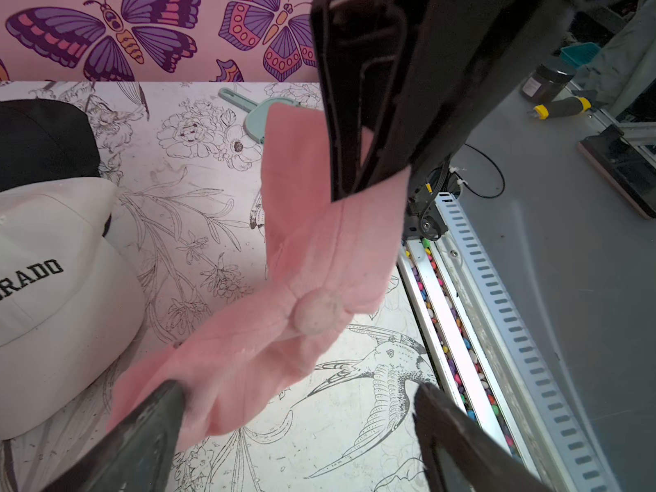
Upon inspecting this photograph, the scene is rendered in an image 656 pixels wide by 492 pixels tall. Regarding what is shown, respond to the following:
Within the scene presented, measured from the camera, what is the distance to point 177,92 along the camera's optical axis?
47.1 centimetres

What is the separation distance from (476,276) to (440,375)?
136 mm

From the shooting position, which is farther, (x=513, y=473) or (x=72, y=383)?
(x=72, y=383)

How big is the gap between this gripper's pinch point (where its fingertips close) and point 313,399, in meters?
0.213

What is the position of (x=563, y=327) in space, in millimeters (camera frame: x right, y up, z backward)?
(291, -95, -379)

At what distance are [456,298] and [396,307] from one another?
0.083 metres

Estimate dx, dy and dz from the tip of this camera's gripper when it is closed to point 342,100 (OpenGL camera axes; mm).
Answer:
(15, 100, -9)

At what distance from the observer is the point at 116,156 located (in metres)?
0.381

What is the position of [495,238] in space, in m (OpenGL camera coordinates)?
(0.241, 0.011, -0.430)

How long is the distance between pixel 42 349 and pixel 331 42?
0.349 m

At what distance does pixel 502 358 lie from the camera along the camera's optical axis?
1.130 feet

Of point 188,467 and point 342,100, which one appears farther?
point 188,467

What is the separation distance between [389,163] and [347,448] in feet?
0.905

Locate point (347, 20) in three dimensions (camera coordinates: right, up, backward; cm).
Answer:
(0.6, 6.9, -9.0)

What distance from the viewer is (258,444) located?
0.843ft

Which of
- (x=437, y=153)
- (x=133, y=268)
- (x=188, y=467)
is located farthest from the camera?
(x=133, y=268)

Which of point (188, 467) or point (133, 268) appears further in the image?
point (133, 268)

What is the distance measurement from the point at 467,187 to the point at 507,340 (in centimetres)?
22.6

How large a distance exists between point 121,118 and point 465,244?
568mm

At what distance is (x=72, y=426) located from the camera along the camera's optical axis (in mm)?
234

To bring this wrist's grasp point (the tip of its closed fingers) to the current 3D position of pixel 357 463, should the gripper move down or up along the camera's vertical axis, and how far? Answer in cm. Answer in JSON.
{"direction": "down", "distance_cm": 14.3}

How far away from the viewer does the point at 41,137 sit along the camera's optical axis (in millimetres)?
288

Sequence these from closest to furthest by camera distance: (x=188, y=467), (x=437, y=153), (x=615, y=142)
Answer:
(x=437, y=153) < (x=188, y=467) < (x=615, y=142)

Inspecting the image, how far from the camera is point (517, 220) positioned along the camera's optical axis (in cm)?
45.5

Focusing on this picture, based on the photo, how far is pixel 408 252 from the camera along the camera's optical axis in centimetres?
39.9

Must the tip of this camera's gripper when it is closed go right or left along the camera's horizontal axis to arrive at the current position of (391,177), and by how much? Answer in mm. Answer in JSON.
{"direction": "right", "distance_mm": 30}

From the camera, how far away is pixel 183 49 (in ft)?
1.591
